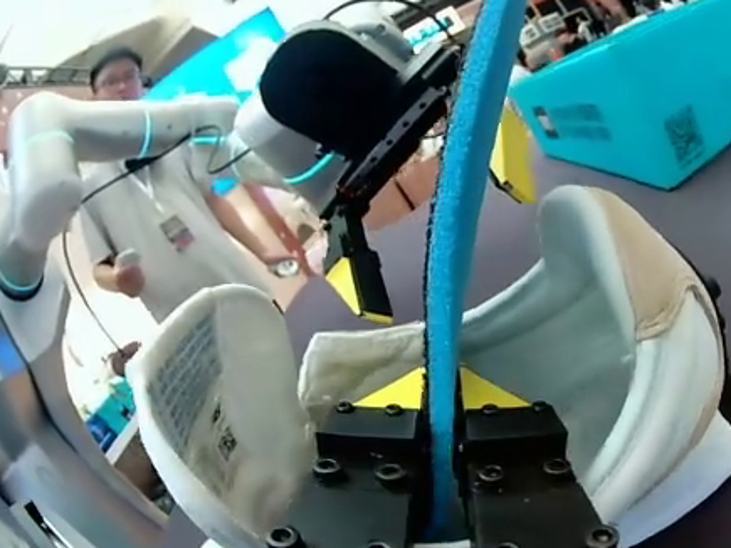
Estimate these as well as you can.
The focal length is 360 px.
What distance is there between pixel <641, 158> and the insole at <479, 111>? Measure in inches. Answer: 11.7 inches.
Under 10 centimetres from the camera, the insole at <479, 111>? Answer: Yes.
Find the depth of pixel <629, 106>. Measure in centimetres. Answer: 21.2 centimetres.
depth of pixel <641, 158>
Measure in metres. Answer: 0.240 metres.
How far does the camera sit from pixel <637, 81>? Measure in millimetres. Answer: 189 millimetres.
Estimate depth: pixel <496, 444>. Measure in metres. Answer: 0.069 metres.
